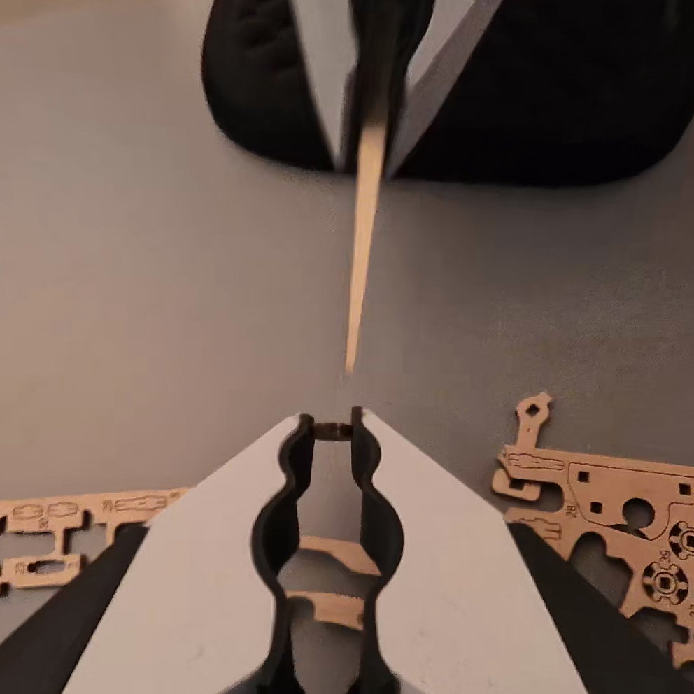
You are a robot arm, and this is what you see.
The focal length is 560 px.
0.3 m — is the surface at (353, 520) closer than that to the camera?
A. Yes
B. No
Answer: A
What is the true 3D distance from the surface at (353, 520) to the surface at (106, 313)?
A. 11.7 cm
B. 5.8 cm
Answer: A
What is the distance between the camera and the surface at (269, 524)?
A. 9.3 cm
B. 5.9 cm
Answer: A
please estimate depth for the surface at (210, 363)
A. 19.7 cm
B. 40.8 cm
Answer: A
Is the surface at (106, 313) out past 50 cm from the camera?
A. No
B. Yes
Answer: A
